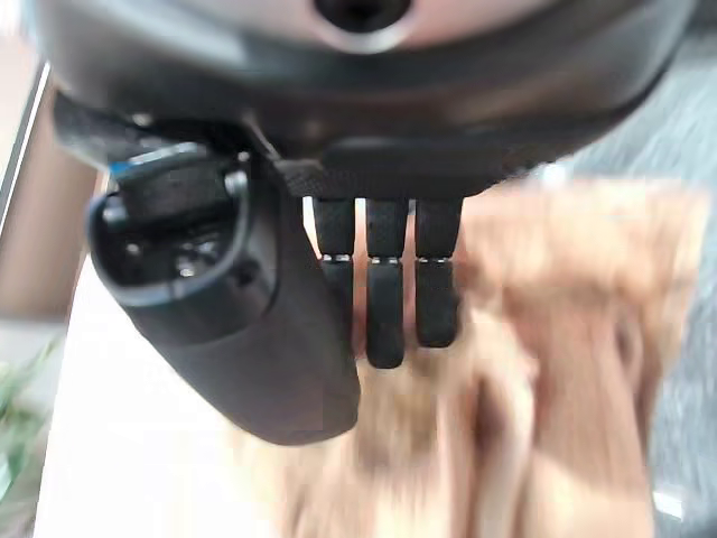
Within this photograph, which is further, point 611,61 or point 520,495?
point 520,495

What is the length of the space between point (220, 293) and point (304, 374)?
0.04 m

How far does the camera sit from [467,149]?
0.05m

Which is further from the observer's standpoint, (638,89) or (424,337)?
(424,337)

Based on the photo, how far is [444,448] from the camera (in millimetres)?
120

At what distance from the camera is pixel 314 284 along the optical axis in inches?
3.08

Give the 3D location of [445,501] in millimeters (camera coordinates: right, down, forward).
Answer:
(30, 76, 115)

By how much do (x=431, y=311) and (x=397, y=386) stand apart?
1.39 inches

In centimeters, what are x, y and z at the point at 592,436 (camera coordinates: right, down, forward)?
(8.0, 5.4, 11.4)

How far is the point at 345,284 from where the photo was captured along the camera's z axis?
0.12 m

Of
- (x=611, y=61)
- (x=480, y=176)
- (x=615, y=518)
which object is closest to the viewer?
(x=611, y=61)

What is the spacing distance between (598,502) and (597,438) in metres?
0.02

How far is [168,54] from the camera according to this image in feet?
0.14

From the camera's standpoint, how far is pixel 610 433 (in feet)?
0.37

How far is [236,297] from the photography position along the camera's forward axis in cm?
6.1

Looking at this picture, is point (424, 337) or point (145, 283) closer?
point (145, 283)

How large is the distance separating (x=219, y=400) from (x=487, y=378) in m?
0.10

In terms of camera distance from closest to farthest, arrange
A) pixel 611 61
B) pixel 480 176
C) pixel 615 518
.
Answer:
pixel 611 61 < pixel 480 176 < pixel 615 518

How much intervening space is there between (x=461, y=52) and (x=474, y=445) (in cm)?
12.3

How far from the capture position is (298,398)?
0.296 feet

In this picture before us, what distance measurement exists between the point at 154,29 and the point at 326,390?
3.28 inches

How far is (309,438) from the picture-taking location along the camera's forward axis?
0.347ft

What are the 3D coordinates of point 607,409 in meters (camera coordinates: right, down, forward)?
(0.086, 0.045, 0.115)
